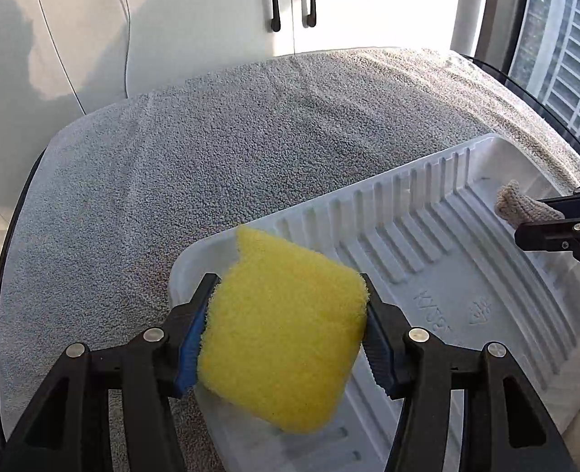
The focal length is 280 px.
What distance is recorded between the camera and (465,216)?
17.2cm

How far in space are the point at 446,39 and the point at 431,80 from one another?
1.063 ft

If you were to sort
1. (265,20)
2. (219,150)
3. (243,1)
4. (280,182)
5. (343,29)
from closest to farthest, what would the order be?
(280,182)
(219,150)
(243,1)
(265,20)
(343,29)

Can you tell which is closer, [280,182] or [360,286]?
[360,286]

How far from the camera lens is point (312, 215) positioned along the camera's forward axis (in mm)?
147

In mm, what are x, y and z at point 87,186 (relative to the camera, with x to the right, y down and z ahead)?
(-189, -41, 208)

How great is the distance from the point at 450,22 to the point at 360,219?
23.36 inches

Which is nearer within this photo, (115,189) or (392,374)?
(392,374)

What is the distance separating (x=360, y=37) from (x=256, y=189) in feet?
1.348

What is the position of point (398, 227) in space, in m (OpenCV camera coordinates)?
(0.069, -0.005, 0.170)

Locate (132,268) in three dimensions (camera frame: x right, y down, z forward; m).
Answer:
(-0.103, 0.023, 0.163)

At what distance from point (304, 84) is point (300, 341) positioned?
0.909 feet

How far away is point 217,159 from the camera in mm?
214

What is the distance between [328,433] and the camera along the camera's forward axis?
0.360 feet

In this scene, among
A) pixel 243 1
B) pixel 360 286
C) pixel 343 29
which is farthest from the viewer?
pixel 343 29

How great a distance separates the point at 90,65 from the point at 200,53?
7.22 inches

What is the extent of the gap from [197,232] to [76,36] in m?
0.387

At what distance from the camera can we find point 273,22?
33.5 cm

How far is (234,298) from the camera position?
97mm

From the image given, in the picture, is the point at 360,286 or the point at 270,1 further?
the point at 270,1

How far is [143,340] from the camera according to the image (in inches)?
2.89

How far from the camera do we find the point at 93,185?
20.9 cm

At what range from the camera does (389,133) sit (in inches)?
8.83
